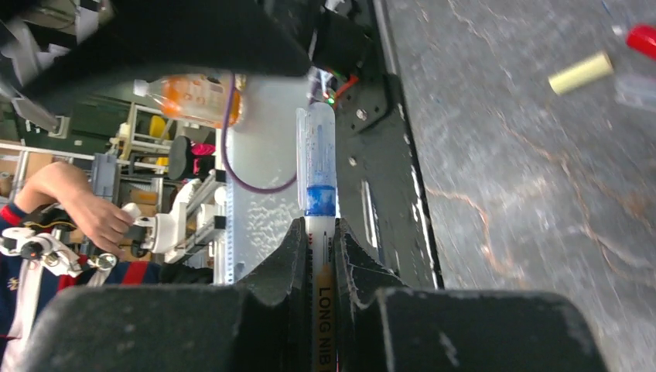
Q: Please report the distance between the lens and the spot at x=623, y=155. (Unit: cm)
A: 19.2 centimeters
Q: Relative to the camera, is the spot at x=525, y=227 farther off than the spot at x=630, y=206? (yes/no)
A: yes
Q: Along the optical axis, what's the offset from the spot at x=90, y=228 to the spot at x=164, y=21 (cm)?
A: -53.9 centimeters
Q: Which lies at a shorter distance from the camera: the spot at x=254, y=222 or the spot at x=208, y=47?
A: the spot at x=208, y=47
